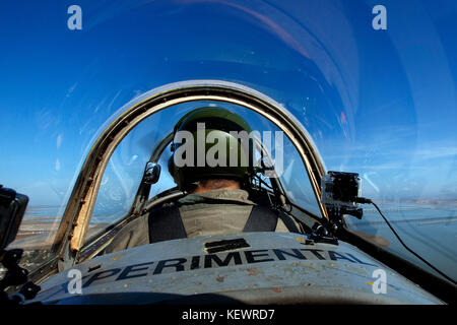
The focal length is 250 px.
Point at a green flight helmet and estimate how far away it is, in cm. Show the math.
Pixel: (211, 147)
Opposite edges: (170, 158), (250, 138)
Apparent size = sqrt((250 - 170)**2 + (158 - 138)**2) = 82 px
True size ~ 27.9 cm
Depth = focal length * true size / apparent size = 250 * 27.9 / 82 = 85.1 cm
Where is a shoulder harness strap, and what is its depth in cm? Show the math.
Pixel: (166, 224)
Opposite edges: (149, 235), (180, 215)
Apparent size = sqrt((180 - 149)**2 + (235 - 215)**2) = 37 px
True size ~ 9.0 cm
Depth = focal length * true size / apparent size = 250 * 9.0 / 37 = 60.8 cm
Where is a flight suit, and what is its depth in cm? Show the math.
Pixel: (197, 217)
Opposite edges: (106, 248), (280, 219)
Apparent size = sqrt((280 - 106)**2 + (248 - 219)**2) = 176 px
True size ~ 47.9 cm
Depth = focal length * true size / apparent size = 250 * 47.9 / 176 = 68.0 cm
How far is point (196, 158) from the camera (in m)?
0.821
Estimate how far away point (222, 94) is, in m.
1.230
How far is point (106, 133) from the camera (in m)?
1.102
